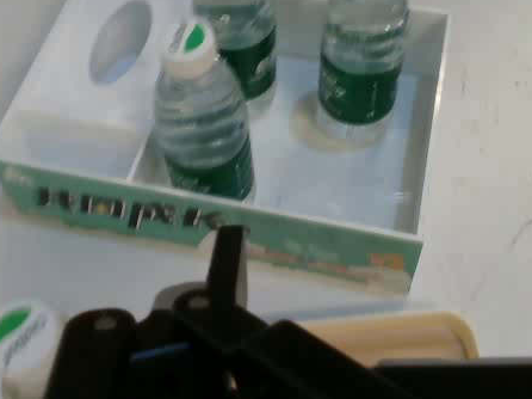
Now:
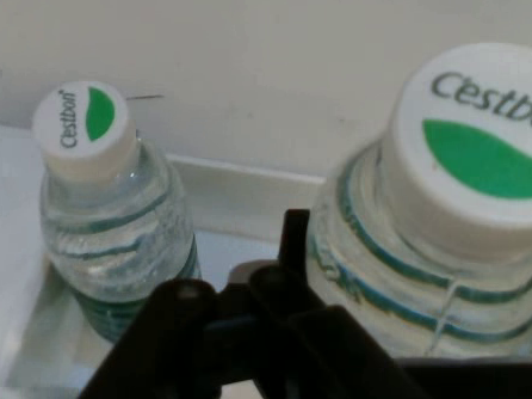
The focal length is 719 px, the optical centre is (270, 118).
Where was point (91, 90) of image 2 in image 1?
out of view
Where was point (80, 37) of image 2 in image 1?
out of view
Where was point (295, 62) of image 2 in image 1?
out of view
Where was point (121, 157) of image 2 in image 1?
out of view
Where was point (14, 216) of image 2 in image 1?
[167, 16]
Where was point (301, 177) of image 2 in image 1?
out of view
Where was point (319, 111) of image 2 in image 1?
out of view
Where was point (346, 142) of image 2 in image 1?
hidden
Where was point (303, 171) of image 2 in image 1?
hidden
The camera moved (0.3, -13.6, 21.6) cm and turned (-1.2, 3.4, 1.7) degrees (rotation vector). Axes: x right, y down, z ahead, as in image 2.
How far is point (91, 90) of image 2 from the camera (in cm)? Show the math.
In image 1: out of view, so can't triangulate
Estimated depth: about 23.9 cm
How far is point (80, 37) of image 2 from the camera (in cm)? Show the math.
In image 1: out of view, so can't triangulate
Estimated depth: about 50.2 cm
